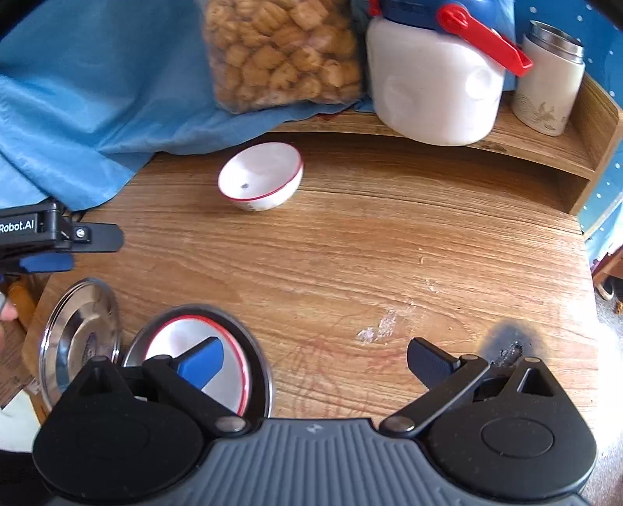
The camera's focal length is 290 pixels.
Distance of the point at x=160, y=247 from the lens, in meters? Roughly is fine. 0.29 m from the camera.
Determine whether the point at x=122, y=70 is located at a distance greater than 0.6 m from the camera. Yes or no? No.
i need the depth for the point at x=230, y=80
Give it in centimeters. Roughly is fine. Estimated at 23 cm.
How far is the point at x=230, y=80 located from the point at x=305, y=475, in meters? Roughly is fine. Estimated: 0.30 m.
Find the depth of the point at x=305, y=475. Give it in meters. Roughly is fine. 0.04 m or so.
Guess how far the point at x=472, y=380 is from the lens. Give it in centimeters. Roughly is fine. It's 7 cm away.
